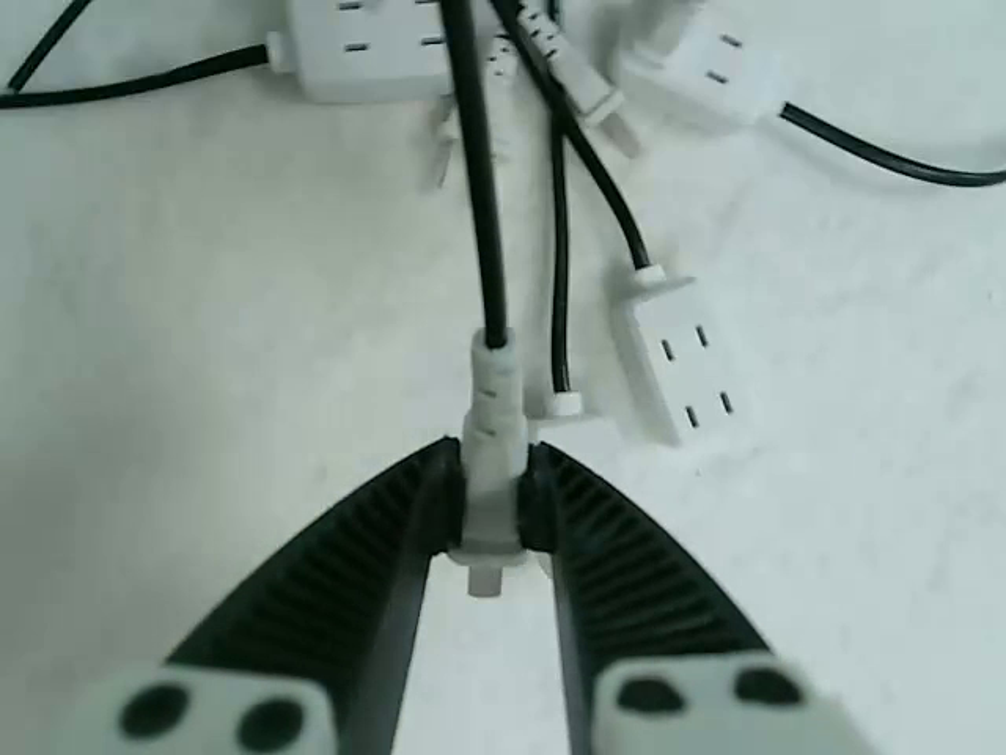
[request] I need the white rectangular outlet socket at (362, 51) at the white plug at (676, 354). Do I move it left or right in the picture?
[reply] right
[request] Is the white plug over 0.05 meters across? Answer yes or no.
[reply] no
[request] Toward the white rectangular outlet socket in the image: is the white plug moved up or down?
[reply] up
